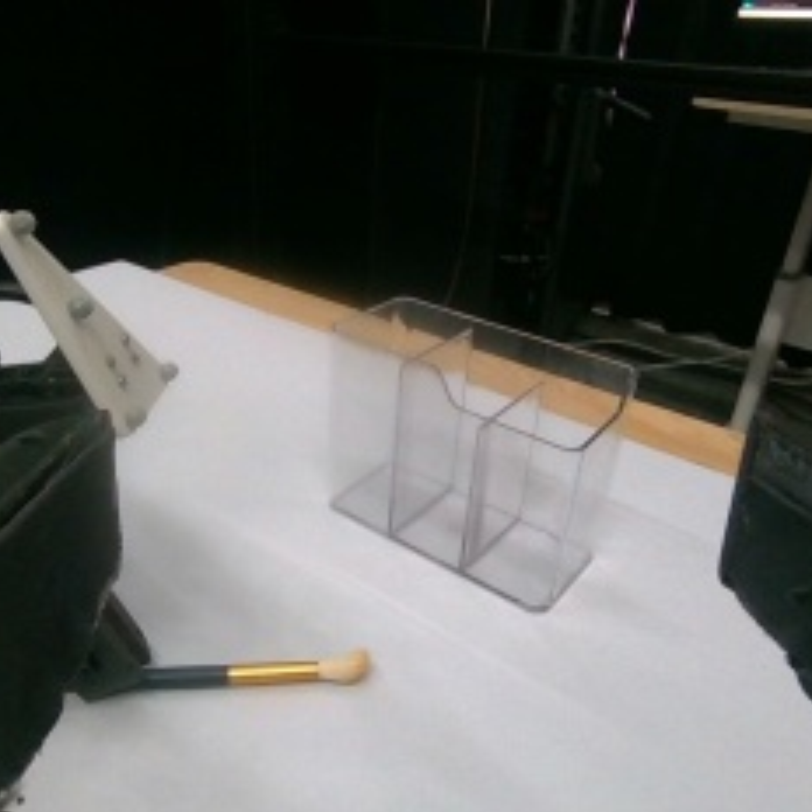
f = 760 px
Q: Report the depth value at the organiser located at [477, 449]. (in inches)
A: Maybe 12.7 inches.
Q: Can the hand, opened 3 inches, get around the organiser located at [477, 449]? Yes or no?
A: No.
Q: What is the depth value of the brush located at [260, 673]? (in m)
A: 0.295 meters.
